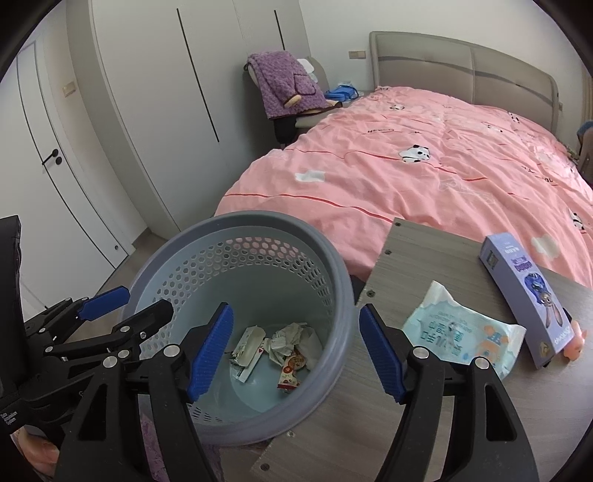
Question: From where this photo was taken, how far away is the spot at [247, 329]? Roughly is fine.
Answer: Depth: 419mm.

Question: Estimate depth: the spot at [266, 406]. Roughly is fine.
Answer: 331mm or so.

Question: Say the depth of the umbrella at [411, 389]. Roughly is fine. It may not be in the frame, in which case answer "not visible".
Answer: not visible

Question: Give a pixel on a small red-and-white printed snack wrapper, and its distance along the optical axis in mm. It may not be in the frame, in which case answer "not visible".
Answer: [290, 373], 330mm

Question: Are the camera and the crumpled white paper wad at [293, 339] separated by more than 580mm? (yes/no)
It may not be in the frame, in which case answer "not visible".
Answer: No

